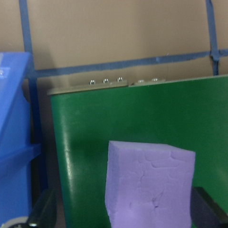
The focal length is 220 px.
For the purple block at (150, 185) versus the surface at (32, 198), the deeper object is the surface at (32, 198).
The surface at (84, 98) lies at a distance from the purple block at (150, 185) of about 0.103 m.
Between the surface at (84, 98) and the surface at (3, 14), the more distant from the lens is the surface at (3, 14).
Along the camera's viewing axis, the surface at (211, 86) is 0.224 m out.
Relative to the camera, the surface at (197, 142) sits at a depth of 0.223 m.
